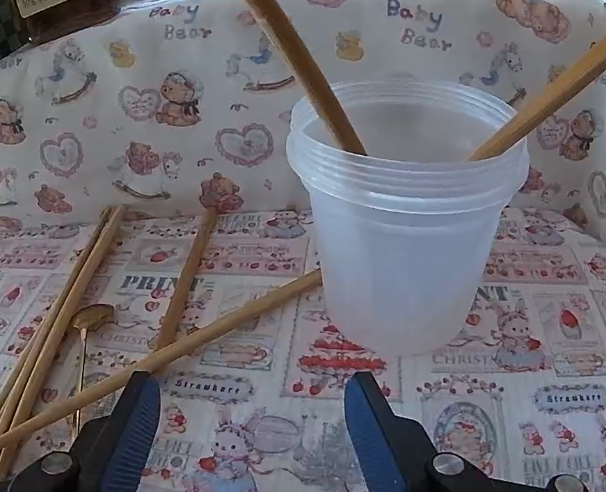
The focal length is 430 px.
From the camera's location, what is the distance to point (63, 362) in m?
0.201

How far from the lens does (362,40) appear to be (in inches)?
8.44

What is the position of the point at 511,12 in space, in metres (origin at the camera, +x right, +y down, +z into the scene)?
(0.121, -0.132, 0.195)

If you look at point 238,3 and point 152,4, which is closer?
point 238,3

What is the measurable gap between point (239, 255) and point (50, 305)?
0.423 feet

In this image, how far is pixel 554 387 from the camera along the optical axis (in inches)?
6.65

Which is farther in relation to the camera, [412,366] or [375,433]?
[412,366]

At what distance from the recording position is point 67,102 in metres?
0.241

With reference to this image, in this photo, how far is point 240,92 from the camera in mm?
237

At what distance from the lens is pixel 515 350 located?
7.43 inches

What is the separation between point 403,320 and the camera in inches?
6.99

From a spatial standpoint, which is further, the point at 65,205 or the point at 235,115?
the point at 65,205

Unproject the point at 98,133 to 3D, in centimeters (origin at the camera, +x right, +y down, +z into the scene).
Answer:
(-13.5, -7.8, 25.6)

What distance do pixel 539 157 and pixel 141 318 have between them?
26.8 centimetres

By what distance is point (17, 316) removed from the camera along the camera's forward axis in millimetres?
231

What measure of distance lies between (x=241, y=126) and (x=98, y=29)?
10.9 centimetres

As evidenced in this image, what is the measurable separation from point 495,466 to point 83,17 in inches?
13.07

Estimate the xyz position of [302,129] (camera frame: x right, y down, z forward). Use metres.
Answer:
(0.000, -0.043, 0.155)

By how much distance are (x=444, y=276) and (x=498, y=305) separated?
75 millimetres

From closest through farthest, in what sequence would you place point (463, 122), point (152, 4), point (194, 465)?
point (194, 465)
point (463, 122)
point (152, 4)

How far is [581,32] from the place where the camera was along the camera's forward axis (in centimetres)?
19.2

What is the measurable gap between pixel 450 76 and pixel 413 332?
0.143 metres

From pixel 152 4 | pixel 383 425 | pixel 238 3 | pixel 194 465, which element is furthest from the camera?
pixel 152 4
